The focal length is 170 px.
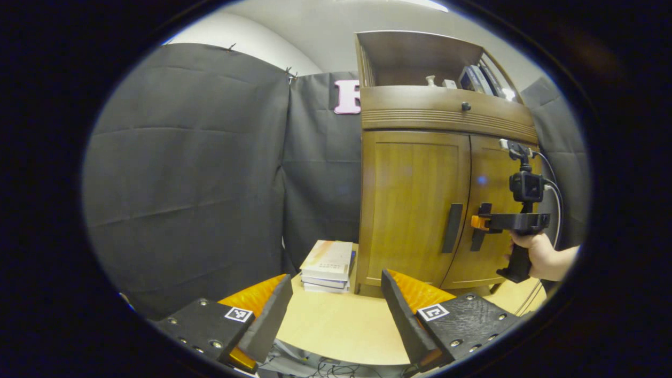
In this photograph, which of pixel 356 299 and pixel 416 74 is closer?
pixel 356 299

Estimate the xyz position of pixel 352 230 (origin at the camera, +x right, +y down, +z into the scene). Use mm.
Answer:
(102, 296, 1031)

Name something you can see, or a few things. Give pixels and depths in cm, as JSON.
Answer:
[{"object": "shoe cabinet", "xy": [436, 156], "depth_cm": 37.5}, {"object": "small round knob", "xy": [465, 106], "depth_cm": 29.8}]

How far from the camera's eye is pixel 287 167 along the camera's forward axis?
1047 millimetres

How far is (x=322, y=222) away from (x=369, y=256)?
0.626 metres

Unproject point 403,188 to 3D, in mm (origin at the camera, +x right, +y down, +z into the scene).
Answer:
(176, -2, 422)

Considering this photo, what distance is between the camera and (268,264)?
2.925 feet

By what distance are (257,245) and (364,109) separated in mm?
905

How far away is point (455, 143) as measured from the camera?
0.348m

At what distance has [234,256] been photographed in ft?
2.354

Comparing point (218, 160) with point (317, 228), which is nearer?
point (218, 160)

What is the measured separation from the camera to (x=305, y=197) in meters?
1.067

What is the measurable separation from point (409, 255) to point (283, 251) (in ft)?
2.967

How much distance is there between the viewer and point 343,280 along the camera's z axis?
0.544 metres

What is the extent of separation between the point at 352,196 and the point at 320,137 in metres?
0.465

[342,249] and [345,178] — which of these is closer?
[342,249]

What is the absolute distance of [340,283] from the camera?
550mm

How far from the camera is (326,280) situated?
55.9 cm
